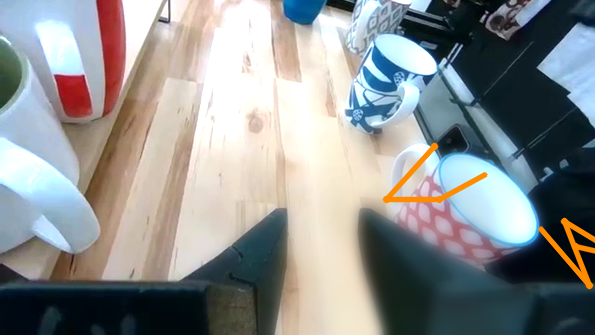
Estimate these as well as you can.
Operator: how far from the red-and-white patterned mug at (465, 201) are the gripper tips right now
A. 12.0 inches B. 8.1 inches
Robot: B
